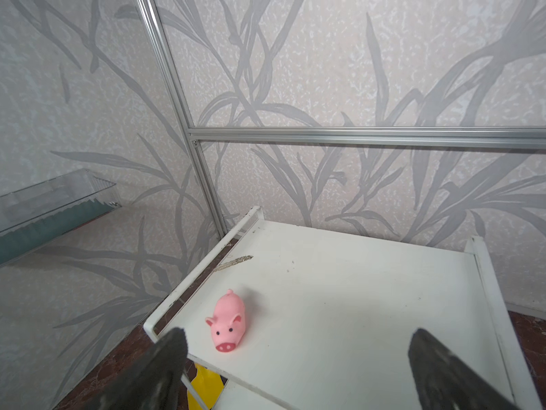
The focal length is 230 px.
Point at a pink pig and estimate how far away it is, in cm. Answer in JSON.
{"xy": [226, 323], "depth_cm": 20.1}
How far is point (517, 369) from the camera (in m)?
0.151
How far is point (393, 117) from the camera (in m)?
0.501
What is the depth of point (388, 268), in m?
0.262
